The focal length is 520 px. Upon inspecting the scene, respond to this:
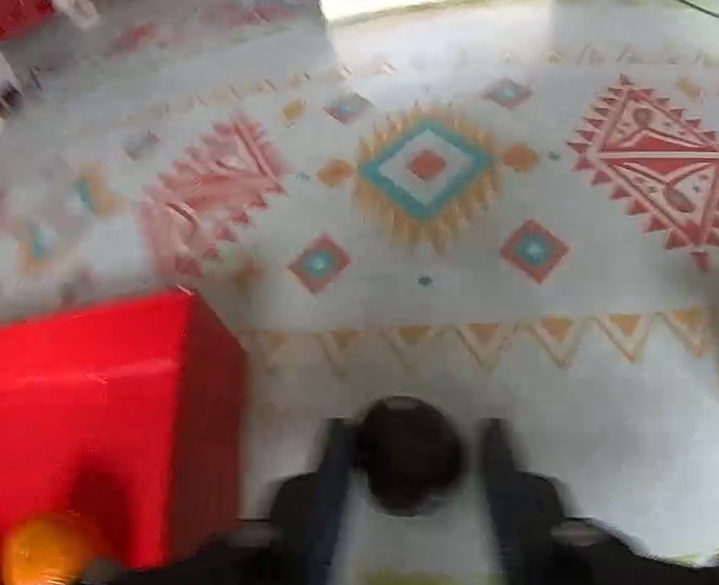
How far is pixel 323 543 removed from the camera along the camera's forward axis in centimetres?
8.4

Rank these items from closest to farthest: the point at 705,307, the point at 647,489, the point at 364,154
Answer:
the point at 647,489 → the point at 705,307 → the point at 364,154

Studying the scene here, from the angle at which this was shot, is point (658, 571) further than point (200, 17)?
No

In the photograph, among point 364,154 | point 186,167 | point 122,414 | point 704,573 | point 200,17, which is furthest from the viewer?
point 200,17

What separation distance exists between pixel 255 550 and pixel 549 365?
0.317 ft

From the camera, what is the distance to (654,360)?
13.0cm

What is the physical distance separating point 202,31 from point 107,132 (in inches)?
4.40

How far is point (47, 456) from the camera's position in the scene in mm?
153

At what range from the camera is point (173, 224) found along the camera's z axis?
0.208 metres

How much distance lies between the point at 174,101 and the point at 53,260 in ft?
0.378

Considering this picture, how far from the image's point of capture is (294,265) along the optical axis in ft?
0.588

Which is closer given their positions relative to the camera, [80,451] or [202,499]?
[202,499]

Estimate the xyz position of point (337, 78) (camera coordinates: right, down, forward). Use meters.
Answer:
(-0.013, -0.106, 0.244)

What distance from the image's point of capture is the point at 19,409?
16.8 centimetres

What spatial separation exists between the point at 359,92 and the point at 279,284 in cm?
11.0

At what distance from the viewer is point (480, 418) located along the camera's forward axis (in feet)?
0.439

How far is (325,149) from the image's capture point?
0.696 ft

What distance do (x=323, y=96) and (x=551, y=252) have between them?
138 millimetres

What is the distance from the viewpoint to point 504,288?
0.155m

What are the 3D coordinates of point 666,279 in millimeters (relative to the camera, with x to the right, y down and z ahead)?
(96, -4, 143)

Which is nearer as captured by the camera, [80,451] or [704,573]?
[704,573]

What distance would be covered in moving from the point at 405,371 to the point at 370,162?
0.091 m

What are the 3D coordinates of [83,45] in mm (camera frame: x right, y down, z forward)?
(-266, -230, 401)
